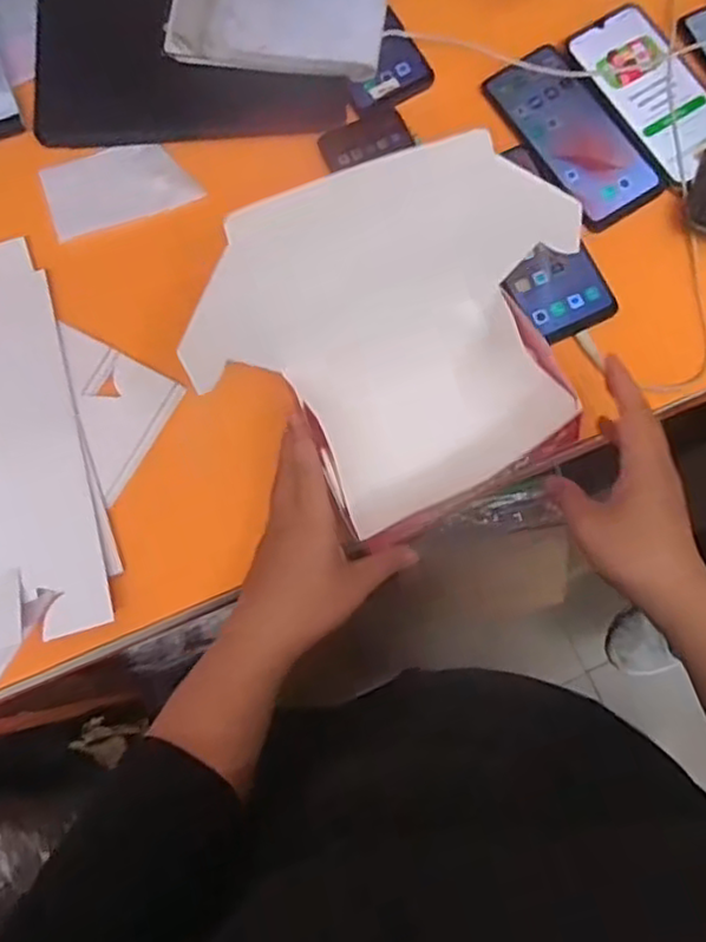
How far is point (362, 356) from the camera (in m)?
0.458
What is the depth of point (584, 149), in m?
0.604
